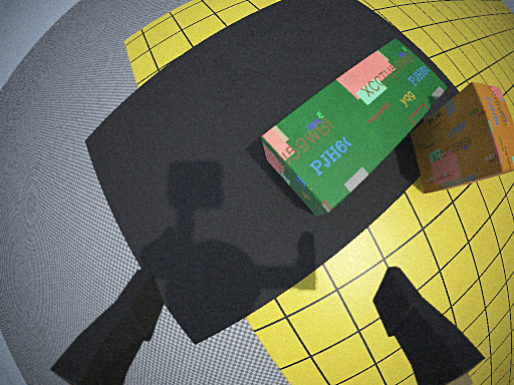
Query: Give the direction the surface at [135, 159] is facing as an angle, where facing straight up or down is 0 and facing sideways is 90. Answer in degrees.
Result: 0
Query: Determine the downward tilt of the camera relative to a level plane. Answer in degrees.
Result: 80
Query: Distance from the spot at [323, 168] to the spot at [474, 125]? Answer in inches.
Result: 5
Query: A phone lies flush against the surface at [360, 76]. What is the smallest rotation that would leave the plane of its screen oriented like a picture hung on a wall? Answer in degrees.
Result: 90
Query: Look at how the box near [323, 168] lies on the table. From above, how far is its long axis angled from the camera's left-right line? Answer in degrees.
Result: 40
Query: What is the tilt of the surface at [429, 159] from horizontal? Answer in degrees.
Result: 90
